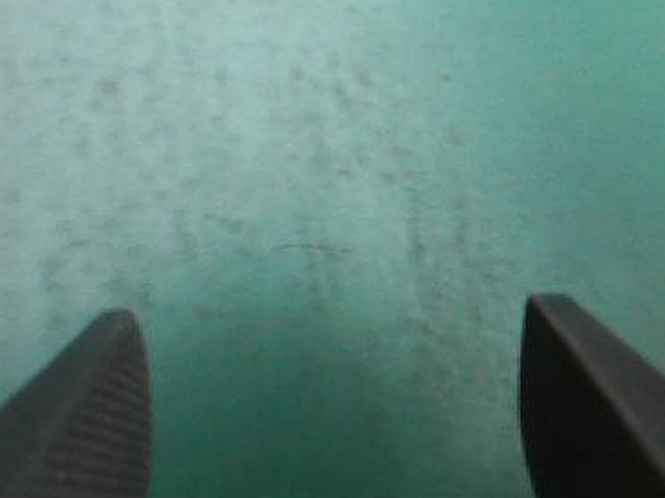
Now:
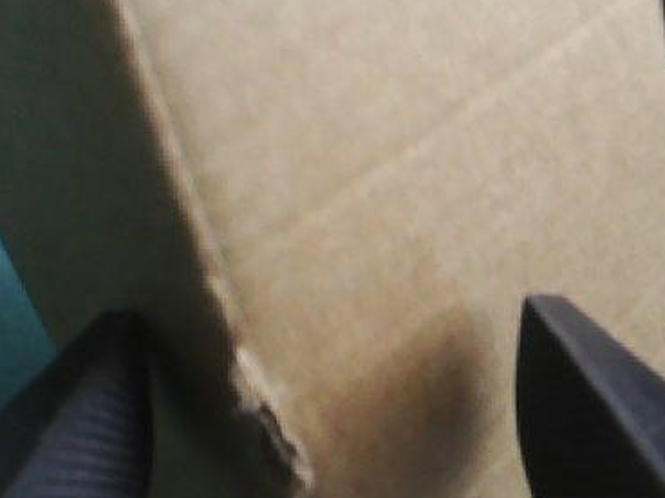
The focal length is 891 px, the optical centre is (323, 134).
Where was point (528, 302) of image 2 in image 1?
on the gripper
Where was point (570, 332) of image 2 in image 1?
on the gripper
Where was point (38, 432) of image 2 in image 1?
on the gripper
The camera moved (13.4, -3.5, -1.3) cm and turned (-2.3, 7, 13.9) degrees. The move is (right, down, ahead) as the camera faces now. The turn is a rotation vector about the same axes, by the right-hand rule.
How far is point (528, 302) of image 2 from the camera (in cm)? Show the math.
In image 1: it moves with the camera, so can't triangulate
Depth by eye ≈ 11.4 cm
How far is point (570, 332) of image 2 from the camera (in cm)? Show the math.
In image 1: it moves with the camera, so can't triangulate
Depth by eye ≈ 10.3 cm
